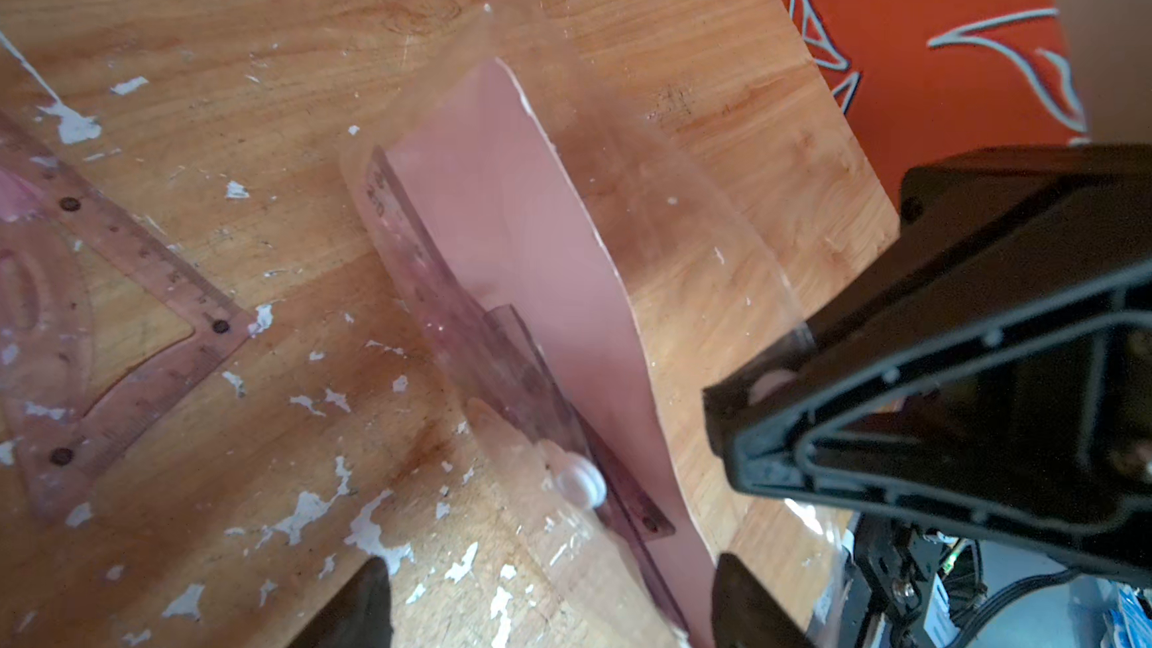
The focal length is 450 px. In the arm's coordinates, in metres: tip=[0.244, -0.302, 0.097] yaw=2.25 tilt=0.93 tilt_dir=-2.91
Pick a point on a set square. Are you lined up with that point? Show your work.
Set square: at (43, 298)
Spot straight below the gripper: (435, 543)
Offset right in the image: about -0.118 m
Offset up in the image: about 0.064 m
Image right, in the arm's axes = (cos(yaw), sin(yaw)) = (cos(2.25), sin(2.25)) = (-0.628, 0.778)
Image up, in the arm's axes = (-sin(yaw), cos(yaw)) = (-0.778, -0.628)
Move = offset right * image right + offset up * image up = -0.118 * (-0.628, 0.778) + 0.064 * (-0.778, -0.628) = (0.024, -0.132) m
New position = tip + move = (0.244, -0.302) + (0.024, -0.132) = (0.268, -0.434) m
Length of the move = sqrt(0.024^2 + (-0.132)^2) = 0.134 m
Lined up (within 0.02 m)? 0.134 >= 0.02, so no
